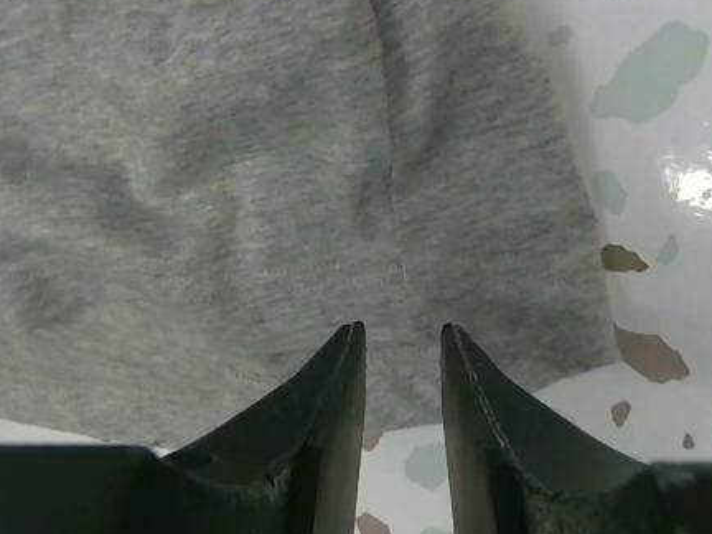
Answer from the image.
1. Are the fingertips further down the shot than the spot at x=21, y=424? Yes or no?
No
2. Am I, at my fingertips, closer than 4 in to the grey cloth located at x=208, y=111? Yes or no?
Yes
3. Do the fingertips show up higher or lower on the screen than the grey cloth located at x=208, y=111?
Lower
